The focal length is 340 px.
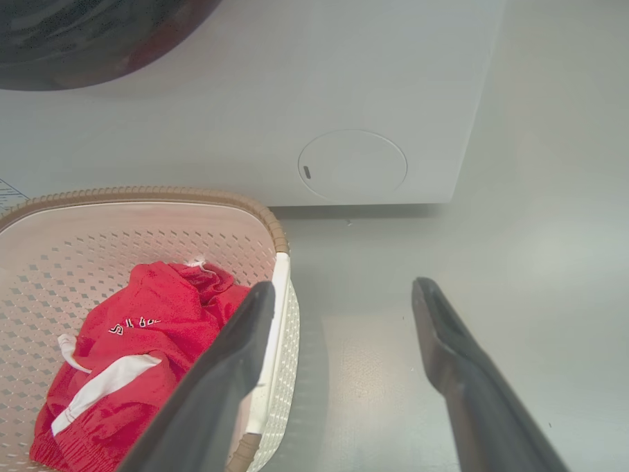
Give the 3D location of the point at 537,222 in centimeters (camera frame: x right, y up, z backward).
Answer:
(22.4, 1.4, -32.6)

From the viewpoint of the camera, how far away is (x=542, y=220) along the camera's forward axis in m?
0.33

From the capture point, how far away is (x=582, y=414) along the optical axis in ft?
0.78

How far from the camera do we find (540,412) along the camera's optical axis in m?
0.25

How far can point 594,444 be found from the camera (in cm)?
22.4

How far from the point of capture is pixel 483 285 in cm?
31.4

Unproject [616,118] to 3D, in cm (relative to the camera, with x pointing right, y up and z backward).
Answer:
(32.9, 13.0, -35.0)

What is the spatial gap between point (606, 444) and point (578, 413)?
27 millimetres

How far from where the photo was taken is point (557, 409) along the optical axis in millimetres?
245

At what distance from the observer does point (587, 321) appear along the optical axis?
267 mm

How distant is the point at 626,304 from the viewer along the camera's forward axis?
0.26 m

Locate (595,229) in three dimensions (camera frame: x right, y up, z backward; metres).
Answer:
(0.266, 0.007, -0.301)

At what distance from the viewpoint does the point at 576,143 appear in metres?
0.35
